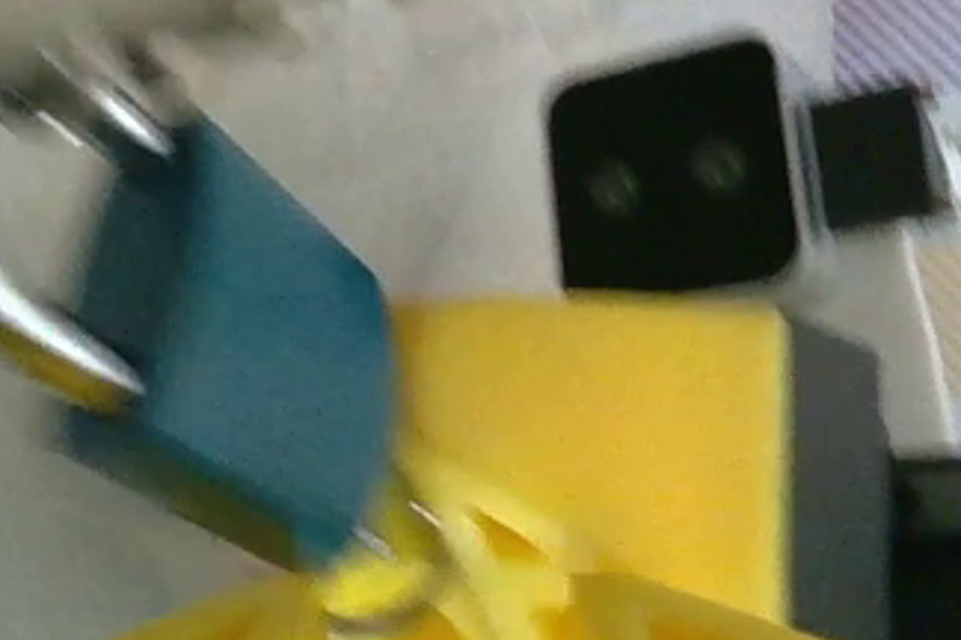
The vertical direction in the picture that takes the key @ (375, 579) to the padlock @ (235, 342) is up.
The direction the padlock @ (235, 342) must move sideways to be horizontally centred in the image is right.
